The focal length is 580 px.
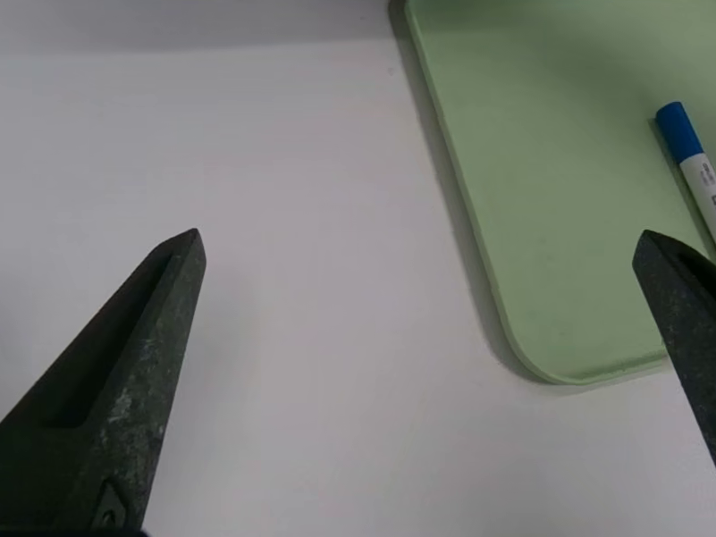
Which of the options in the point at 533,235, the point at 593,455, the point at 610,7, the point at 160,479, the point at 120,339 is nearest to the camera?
the point at 120,339

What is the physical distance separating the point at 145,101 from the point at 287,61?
0.269 feet

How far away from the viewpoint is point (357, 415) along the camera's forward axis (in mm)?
269

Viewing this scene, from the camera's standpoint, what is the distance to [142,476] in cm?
8.8

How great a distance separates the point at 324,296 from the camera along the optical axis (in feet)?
0.938

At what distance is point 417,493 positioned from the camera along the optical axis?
262 millimetres

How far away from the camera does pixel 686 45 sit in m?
0.398

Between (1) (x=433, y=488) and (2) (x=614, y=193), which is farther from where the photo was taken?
(2) (x=614, y=193)

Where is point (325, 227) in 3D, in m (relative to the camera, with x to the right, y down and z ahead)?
(-0.016, -0.021, 0.299)

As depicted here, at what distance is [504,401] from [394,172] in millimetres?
134

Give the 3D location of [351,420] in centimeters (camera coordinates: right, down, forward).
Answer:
(-0.3, 7.0, 26.8)

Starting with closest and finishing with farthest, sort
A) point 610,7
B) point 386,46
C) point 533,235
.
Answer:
1. point 533,235
2. point 386,46
3. point 610,7

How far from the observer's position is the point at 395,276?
0.974 ft

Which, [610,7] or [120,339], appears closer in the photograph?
[120,339]

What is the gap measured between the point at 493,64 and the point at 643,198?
0.402 ft

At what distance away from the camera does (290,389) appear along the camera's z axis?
0.267 m

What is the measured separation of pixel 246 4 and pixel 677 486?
35.3 centimetres

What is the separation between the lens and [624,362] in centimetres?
30.3

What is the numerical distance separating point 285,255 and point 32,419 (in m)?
0.215

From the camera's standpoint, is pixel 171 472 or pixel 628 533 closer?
pixel 171 472

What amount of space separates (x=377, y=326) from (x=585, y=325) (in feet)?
0.372

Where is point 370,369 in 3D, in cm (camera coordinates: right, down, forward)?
(0.6, 4.8, 27.7)

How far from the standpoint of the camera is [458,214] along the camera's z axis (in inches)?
12.48
